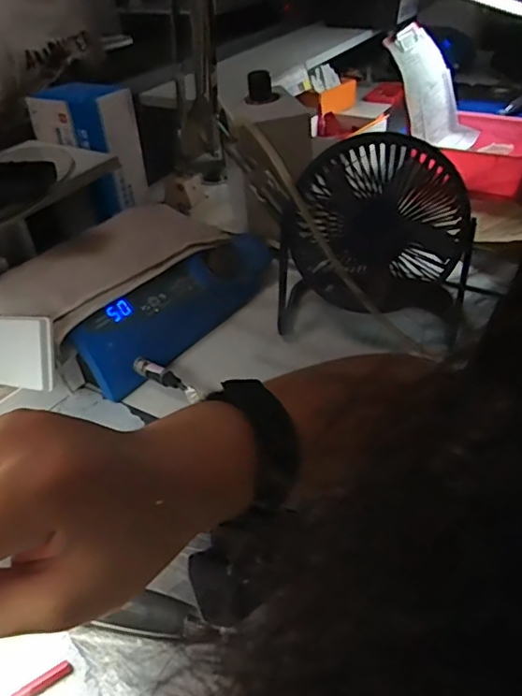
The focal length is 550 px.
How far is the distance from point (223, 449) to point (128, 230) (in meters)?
0.398

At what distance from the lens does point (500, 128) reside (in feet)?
3.008

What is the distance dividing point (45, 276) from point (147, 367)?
136mm

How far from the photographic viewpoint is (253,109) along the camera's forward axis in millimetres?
670

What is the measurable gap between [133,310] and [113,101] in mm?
311

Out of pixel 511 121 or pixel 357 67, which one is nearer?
pixel 511 121

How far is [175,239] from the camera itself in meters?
0.604

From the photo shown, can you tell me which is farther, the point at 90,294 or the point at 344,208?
the point at 344,208

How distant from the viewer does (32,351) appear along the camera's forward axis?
44.8 centimetres

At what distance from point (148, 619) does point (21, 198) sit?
38.7 cm

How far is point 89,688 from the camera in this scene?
324 millimetres

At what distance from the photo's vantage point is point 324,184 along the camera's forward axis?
0.563 m

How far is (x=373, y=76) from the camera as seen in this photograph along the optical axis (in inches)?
53.17

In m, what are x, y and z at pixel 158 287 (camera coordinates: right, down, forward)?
(-0.103, -0.061, 0.555)

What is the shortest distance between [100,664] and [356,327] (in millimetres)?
381

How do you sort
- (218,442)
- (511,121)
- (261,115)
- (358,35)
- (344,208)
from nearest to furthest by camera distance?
(218,442), (344,208), (261,115), (511,121), (358,35)

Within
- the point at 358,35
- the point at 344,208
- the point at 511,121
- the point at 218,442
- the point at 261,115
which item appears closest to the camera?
the point at 218,442

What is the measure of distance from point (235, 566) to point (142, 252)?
0.384 m

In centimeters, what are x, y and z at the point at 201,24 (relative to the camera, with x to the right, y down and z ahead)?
(-7.5, -40.9, 69.5)

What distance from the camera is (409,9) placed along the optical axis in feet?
3.732

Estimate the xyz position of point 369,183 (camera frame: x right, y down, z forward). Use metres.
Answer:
(0.112, -0.168, 0.563)

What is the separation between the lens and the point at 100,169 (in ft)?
2.100
